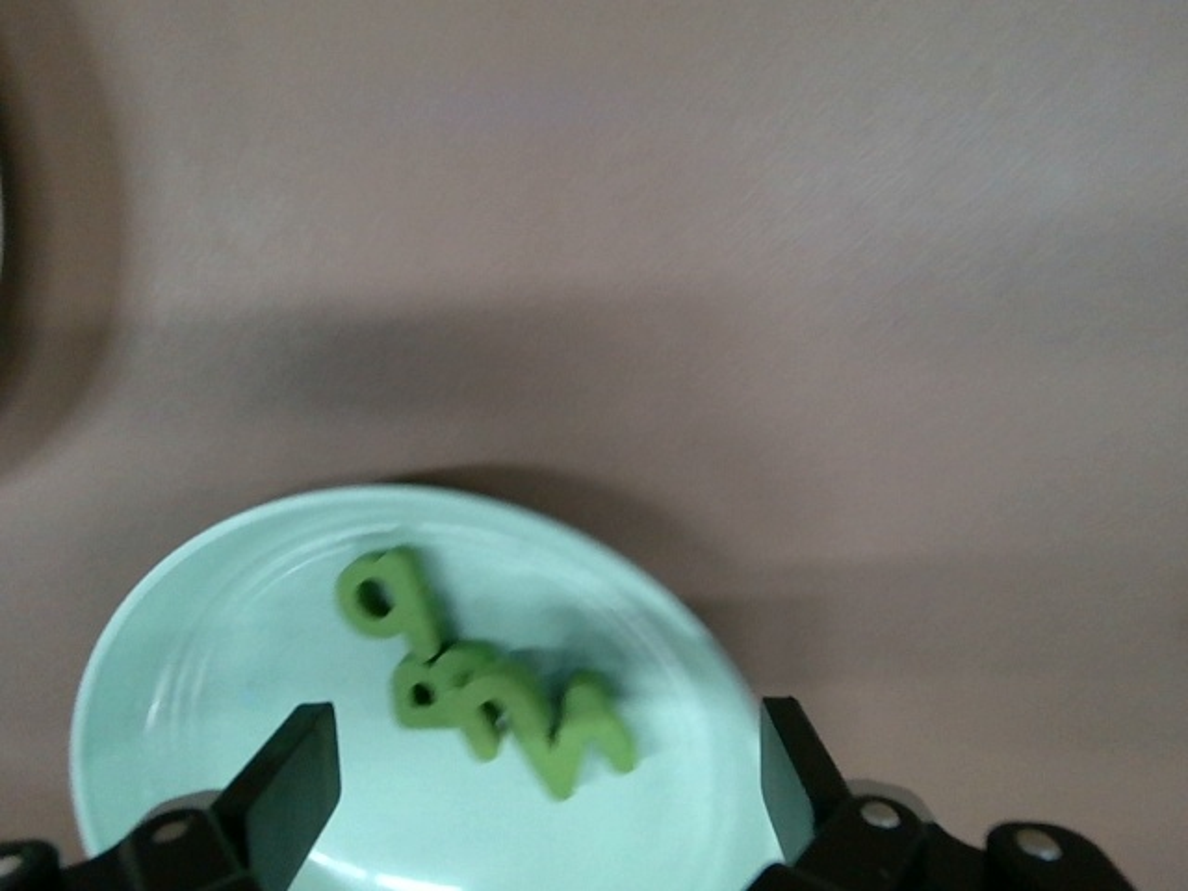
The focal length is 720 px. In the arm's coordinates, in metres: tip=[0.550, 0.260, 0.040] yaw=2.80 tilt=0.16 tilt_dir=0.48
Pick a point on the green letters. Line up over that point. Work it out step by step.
Green letters: at (485, 691)
Where the gripper would land: (572, 630)
Gap right in the image ≈ -0.023 m
Gap up in the image ≈ -0.015 m
Image right, in the arm's axes = (cos(yaw), sin(yaw)) = (cos(2.80), sin(2.80)) = (-0.942, 0.335)
Image up, in the arm's axes = (-sin(yaw), cos(yaw)) = (-0.335, -0.942)
Move = gap right · image right + gap up · image up = -0.023 · (-0.942, 0.335) + (-0.015) · (-0.335, -0.942) = (0.027, 0.006) m
Target = tip + move = (0.550, 0.260) + (0.027, 0.006) = (0.577, 0.266) m
Length of the move = √(0.027² + 0.006²) = 0.028 m
Lined up before the move (within 0.02 m)? 0.028 ≥ 0.02, so no
